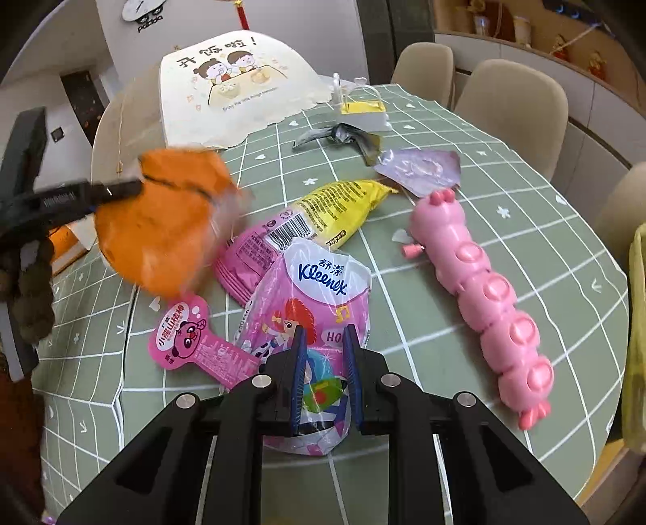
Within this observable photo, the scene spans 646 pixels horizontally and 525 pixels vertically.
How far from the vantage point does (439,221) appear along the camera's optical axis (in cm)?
12.9

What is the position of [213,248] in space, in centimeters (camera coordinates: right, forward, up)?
(-7.5, 15.7, 1.6)

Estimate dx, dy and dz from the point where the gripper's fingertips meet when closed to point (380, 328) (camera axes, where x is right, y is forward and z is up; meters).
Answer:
(0.030, 0.000, 0.006)

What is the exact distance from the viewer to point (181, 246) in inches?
5.85

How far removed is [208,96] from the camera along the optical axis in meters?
0.305

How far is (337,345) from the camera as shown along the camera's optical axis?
0.113m

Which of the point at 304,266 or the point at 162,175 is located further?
the point at 162,175

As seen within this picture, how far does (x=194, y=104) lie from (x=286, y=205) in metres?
0.290

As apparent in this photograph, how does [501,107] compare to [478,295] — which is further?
[501,107]

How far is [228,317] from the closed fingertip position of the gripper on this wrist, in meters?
0.066

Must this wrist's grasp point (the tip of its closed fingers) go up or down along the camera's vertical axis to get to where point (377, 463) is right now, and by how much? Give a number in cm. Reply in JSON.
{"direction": "down", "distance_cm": 5.1}

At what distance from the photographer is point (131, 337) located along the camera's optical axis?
15.1 cm

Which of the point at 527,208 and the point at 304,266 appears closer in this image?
the point at 304,266

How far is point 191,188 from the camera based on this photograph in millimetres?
160

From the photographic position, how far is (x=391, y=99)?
370 mm

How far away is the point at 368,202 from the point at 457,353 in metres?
0.107

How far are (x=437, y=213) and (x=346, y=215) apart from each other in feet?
0.189

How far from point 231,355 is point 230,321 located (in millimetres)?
42

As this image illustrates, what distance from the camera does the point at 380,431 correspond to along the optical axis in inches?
2.58

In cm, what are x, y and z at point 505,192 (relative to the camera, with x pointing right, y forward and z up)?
(16.9, 17.8, 7.3)

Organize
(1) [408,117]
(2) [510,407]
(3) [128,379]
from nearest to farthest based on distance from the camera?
(2) [510,407]
(3) [128,379]
(1) [408,117]

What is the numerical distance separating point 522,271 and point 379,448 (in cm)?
14.1

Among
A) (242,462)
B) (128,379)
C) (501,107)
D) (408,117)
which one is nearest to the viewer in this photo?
(242,462)

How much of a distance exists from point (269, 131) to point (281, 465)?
0.400 metres

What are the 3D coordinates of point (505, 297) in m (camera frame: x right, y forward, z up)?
(0.089, 0.099, -0.013)

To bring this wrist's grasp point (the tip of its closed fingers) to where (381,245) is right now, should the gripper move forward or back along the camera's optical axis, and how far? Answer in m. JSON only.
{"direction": "forward", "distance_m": 0.034}

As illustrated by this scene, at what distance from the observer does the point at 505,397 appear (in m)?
0.082
